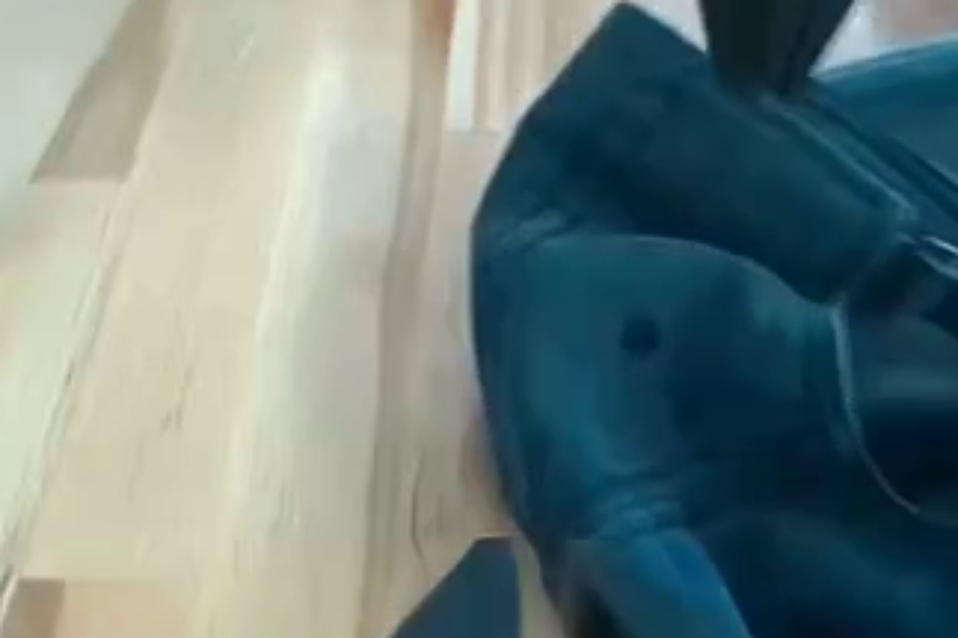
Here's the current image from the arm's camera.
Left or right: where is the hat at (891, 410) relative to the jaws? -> right
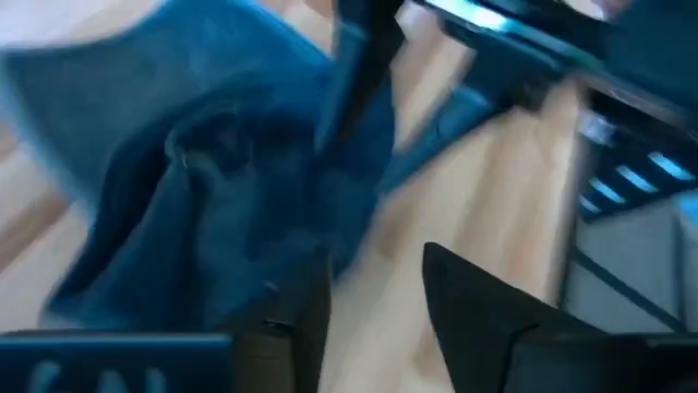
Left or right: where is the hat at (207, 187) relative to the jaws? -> left
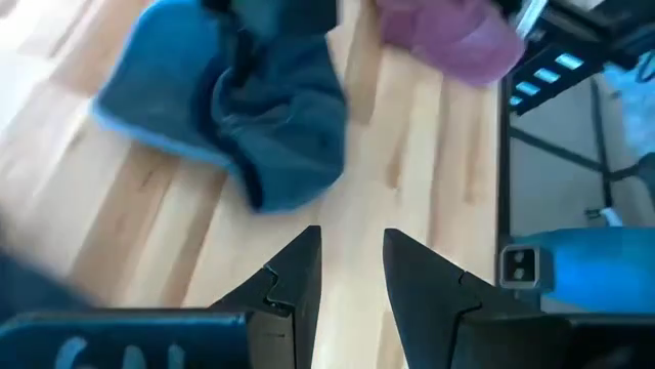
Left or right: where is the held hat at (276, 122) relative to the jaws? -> left
